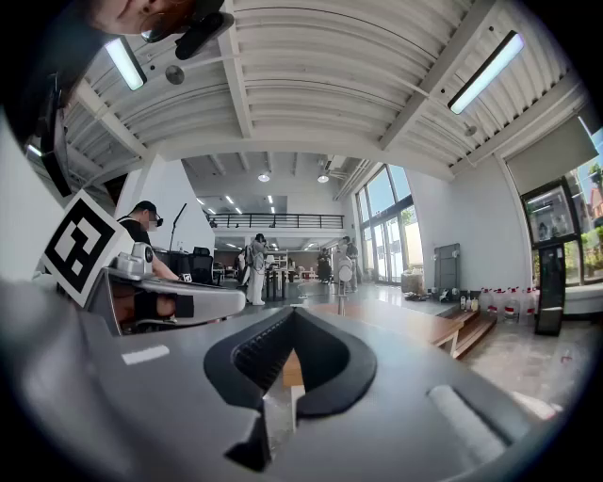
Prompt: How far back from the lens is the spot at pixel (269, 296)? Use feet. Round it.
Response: 12 ft.

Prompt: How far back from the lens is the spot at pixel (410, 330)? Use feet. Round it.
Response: 2 ft.

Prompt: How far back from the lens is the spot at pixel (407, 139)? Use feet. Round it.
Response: 5 ft.

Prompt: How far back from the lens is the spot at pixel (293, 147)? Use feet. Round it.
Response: 6 ft.

